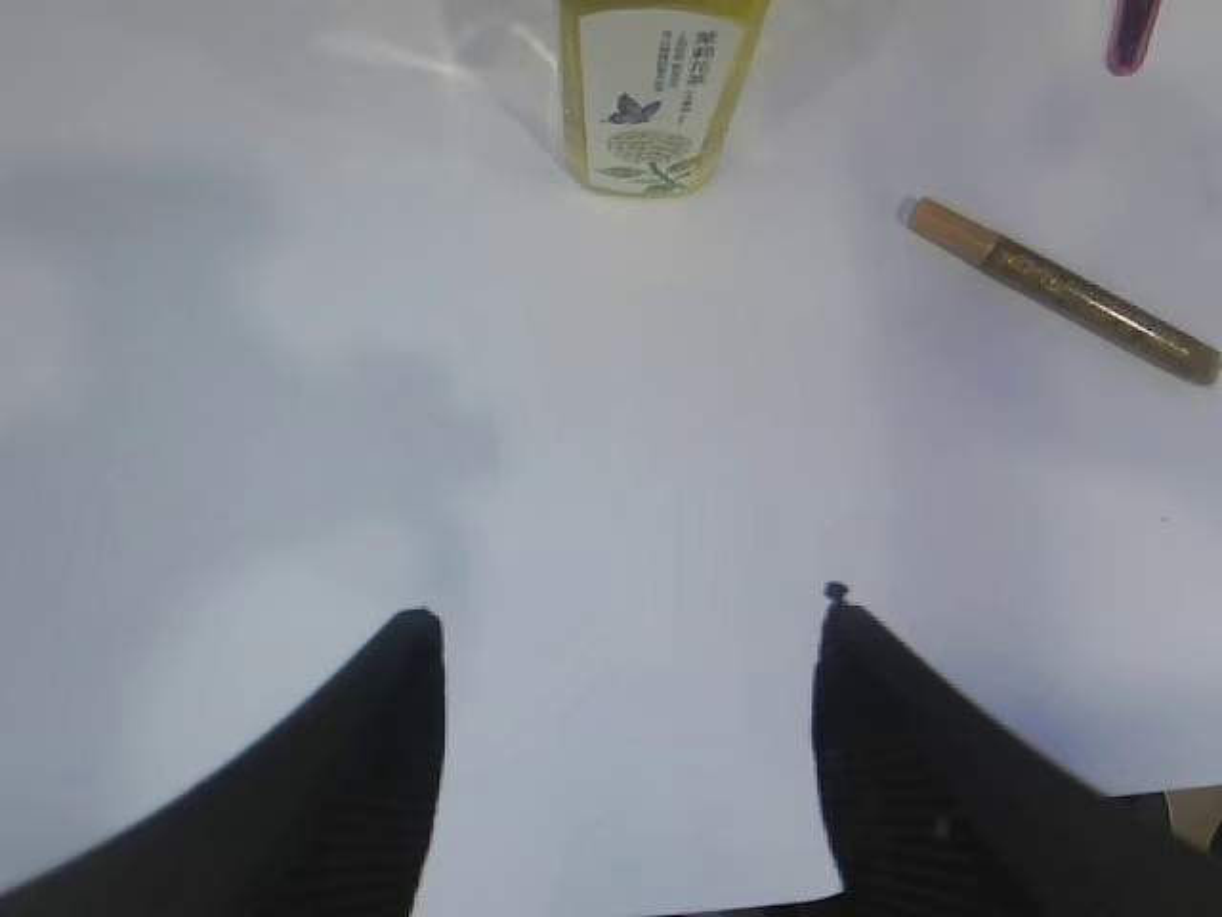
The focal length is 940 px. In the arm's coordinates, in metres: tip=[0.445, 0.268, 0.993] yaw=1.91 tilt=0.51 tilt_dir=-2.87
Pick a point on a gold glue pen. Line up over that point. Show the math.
Gold glue pen: pixel (1152, 339)
Going straight down, the gripper lands at: (597, 600)
Gap right in the image ≈ 0.208 m
Gap up in the image ≈ 0.099 m
Image right, in the arm's axes = (cos(yaw), sin(yaw)) = (cos(1.91), sin(1.91)) = (-0.333, 0.943)
Image up, in the arm's axes = (-sin(yaw), cos(yaw)) = (-0.943, -0.333)
Move = gap right × image right + gap up × image up = 0.208 × (-0.333, 0.943) + 0.099 × (-0.943, -0.333) = (-0.163, 0.163) m
New position = tip + move = (0.445, 0.268) + (-0.163, 0.163) = (0.282, 0.431) m
Length of the move = √((-0.163)² + 0.163²) = 0.231 m
Lined up before moving (within 0.02 m)? 0.231 ≥ 0.02, so no
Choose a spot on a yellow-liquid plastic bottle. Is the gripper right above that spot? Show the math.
Yellow-liquid plastic bottle: pixel (655, 67)
Going straight down, the gripper lands at: (597, 600)
Gap right in the image ≈ 0.014 m
Gap up in the image ≈ 0.155 m
Image right, in the arm's axes = (cos(yaw), sin(yaw)) = (cos(1.91), sin(1.91)) = (-0.333, 0.943)
Image up, in the arm's axes = (-sin(yaw), cos(yaw)) = (-0.943, -0.333)
Move = gap right × image right + gap up × image up = 0.014 × (-0.333, 0.943) + 0.155 × (-0.943, -0.333) = (-0.151, -0.038) m
New position = tip + move = (0.445, 0.268) + (-0.151, -0.038) = (0.294, 0.230) m
Length of the move = √((-0.151)² + (-0.038)²) = 0.156 m
Lined up (within 0.02 m)? 0.156 ≥ 0.02, so no
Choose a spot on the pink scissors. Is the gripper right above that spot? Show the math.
Pink scissors: pixel (1135, 29)
Going straight down, the gripper lands at: (597, 600)
Gap right in the image ≈ 0.217 m
Gap up in the image ≈ 0.230 m
Image right, in the arm's axes = (cos(yaw), sin(yaw)) = (cos(1.91), sin(1.91)) = (-0.333, 0.943)
Image up, in the arm's axes = (-sin(yaw), cos(yaw)) = (-0.943, -0.333)
Move = gap right × image right + gap up × image up = 0.217 × (-0.333, 0.943) + 0.230 × (-0.943, -0.333) = (-0.289, 0.128) m
New position = tip + move = (0.445, 0.268) + (-0.289, 0.128) = (0.156, 0.396) m
Length of the move = √((-0.289)² + 0.128²) = 0.316 m
Lined up (within 0.02 m)? 0.316 ≥ 0.02, so no
